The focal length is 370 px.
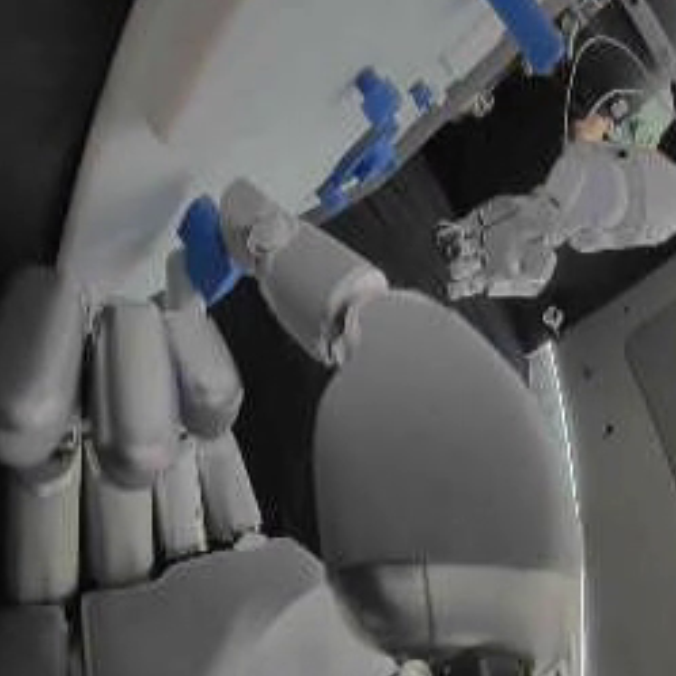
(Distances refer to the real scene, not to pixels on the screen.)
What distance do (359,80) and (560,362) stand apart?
3186 mm

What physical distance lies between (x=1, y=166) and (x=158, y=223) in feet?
0.235

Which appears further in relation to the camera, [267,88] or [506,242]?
[506,242]

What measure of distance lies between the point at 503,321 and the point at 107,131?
2.983 meters

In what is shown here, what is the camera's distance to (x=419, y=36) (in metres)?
0.127

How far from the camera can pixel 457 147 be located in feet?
8.359

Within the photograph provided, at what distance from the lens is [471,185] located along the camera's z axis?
263.5 cm

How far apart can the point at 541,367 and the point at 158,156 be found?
10.845 feet

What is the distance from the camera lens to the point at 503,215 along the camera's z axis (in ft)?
1.365

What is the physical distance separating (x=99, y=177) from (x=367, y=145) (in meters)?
0.216

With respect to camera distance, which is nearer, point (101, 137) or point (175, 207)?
point (101, 137)

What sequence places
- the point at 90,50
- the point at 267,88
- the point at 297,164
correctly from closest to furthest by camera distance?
the point at 90,50
the point at 267,88
the point at 297,164

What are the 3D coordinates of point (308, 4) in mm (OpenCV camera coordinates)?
(-4, -52, 60)

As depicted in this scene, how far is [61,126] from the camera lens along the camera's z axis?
0.190 feet

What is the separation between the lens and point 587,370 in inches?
95.16

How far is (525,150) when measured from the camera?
240.9cm

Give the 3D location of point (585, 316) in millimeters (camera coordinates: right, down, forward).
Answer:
(2108, -138, 2781)

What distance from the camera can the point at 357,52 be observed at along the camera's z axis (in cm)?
9.7

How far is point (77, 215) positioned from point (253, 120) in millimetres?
51

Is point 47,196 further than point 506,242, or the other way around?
point 506,242

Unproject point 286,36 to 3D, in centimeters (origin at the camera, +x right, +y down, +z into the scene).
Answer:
(-0.9, -4.9, 6.4)

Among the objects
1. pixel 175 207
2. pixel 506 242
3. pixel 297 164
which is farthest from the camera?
pixel 506 242

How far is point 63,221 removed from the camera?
3.20 inches
